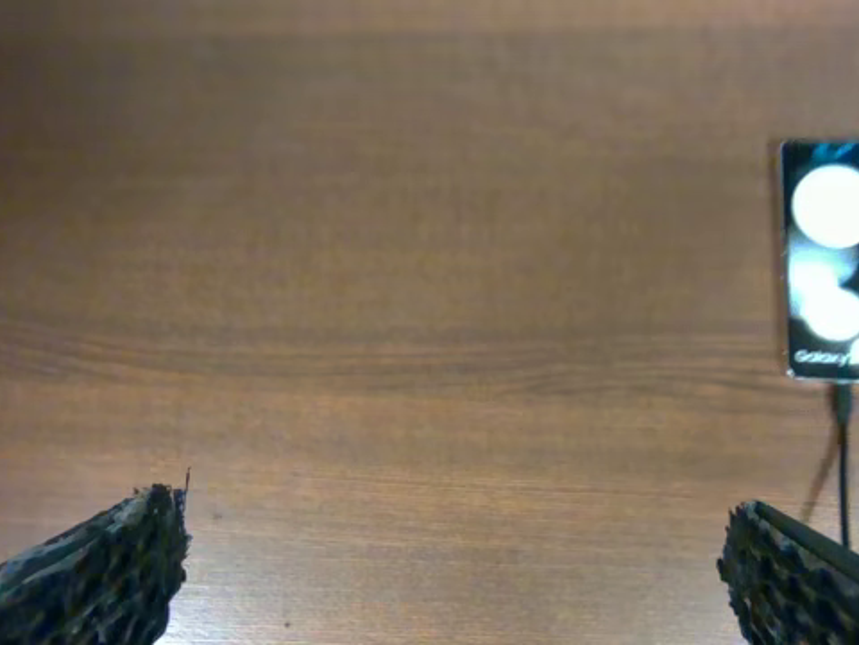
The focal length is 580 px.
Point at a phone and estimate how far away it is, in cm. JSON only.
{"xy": [845, 348], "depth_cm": 37.5}
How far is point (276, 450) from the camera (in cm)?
39.6
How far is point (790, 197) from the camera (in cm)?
39.6
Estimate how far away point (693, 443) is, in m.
0.378
